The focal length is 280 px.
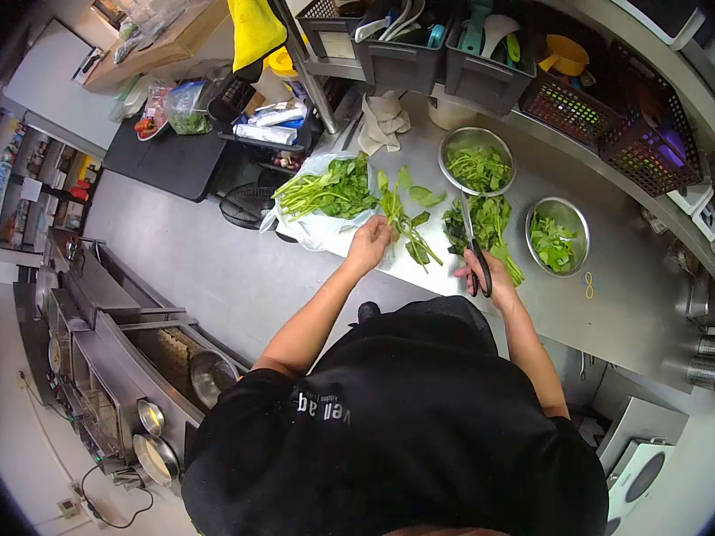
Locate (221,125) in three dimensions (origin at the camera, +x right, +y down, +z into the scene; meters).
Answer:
(-0.472, -0.489, 0.766)

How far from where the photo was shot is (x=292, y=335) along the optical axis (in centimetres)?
40.1

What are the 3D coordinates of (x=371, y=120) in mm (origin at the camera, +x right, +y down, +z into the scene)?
(35, -389, 648)

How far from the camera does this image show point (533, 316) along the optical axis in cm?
58.6

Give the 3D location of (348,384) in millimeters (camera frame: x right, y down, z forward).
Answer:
(-9, 105, 232)

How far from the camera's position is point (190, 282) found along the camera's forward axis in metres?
1.736

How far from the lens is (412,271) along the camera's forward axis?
0.634 m

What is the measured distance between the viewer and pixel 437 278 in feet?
2.041

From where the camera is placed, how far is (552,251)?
50.5cm

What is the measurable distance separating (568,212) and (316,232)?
2.157 ft

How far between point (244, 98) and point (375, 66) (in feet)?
2.303

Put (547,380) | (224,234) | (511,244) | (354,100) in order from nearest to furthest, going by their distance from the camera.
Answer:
(547,380) → (511,244) → (354,100) → (224,234)

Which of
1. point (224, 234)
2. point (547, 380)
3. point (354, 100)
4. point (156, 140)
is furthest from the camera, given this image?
point (224, 234)

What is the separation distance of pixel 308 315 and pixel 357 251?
0.450 feet

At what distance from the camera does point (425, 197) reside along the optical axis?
18.49 inches

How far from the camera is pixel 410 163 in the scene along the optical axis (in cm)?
67.8

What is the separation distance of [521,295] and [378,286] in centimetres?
91.1

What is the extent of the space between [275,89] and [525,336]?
1020 millimetres

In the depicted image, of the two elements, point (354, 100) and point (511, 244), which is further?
point (354, 100)

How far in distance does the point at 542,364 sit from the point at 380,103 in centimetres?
70.6

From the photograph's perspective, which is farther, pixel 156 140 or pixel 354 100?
pixel 156 140

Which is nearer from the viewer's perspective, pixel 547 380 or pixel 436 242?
pixel 547 380

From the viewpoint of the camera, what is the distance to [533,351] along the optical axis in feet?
1.211
